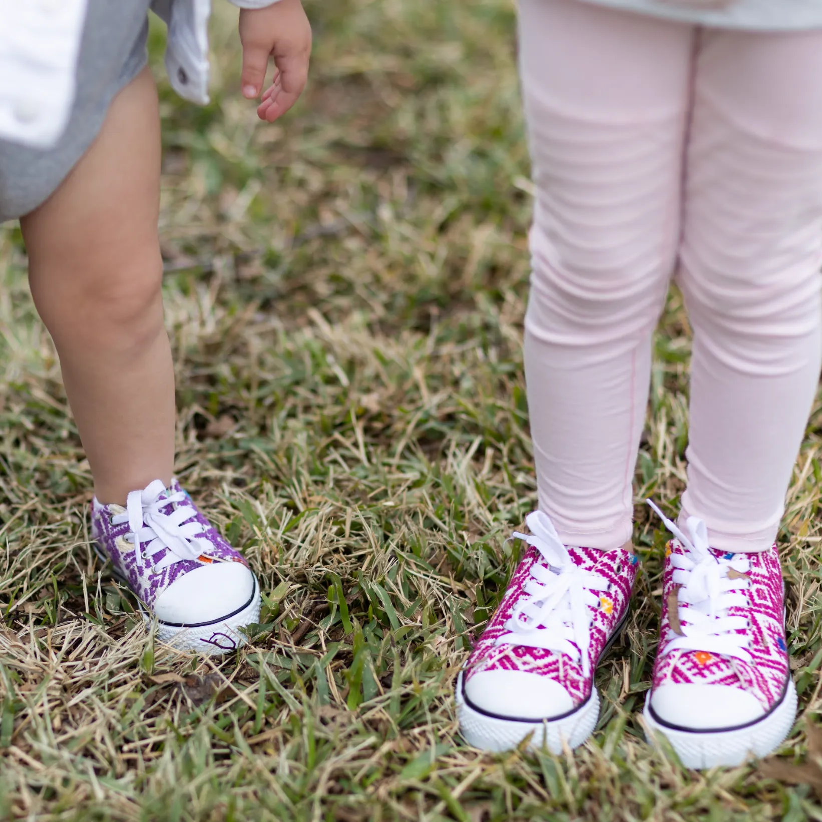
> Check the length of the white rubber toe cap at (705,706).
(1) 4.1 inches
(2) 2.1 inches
(2) 2.1 inches
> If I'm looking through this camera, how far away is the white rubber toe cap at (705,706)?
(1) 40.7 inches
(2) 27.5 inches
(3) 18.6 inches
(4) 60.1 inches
(2) 27.5 inches
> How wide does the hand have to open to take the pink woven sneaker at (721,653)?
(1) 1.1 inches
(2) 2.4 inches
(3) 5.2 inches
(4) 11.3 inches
(2) 2.4 inches
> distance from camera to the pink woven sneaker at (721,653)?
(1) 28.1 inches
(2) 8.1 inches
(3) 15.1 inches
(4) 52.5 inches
(1) 28.1 inches
